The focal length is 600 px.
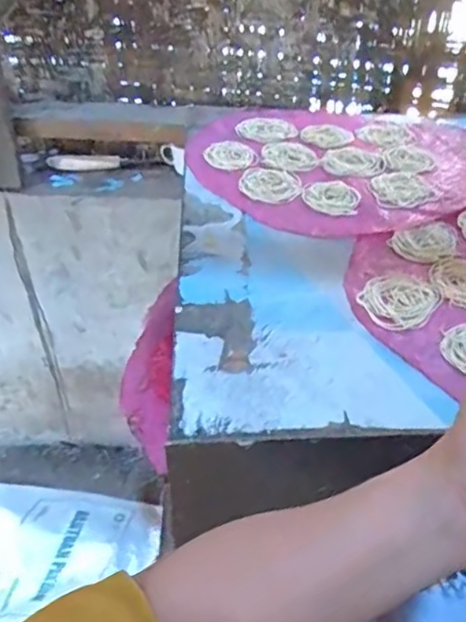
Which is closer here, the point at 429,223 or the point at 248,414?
the point at 248,414

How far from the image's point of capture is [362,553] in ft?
1.00

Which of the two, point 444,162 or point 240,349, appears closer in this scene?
point 240,349

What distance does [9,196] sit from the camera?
1102 mm

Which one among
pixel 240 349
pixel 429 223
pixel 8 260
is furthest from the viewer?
pixel 8 260

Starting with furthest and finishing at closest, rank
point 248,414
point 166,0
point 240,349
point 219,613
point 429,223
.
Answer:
1. point 166,0
2. point 429,223
3. point 240,349
4. point 248,414
5. point 219,613

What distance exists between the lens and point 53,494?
147.7cm

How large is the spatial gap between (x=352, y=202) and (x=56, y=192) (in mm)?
620

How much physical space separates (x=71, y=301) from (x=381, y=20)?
826 millimetres

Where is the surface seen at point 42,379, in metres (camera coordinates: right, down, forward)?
(-0.444, 0.160, 1.443)

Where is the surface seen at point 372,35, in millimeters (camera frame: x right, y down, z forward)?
(252, -498, 1036)

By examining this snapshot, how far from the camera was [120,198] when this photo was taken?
111.9cm

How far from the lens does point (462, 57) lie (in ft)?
3.43

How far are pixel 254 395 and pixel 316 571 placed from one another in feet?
0.66

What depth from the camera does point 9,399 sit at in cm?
149.8

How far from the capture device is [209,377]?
1.677ft

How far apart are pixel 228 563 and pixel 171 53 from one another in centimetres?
97.2

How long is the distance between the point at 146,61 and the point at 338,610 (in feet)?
3.30

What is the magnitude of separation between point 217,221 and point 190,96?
0.54 metres

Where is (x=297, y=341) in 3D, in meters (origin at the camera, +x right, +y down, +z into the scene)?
(0.060, 0.027, 0.545)

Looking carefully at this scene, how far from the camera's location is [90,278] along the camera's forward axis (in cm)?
124.2

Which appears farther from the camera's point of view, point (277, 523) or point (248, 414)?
point (248, 414)

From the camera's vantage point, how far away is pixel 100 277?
1.24m
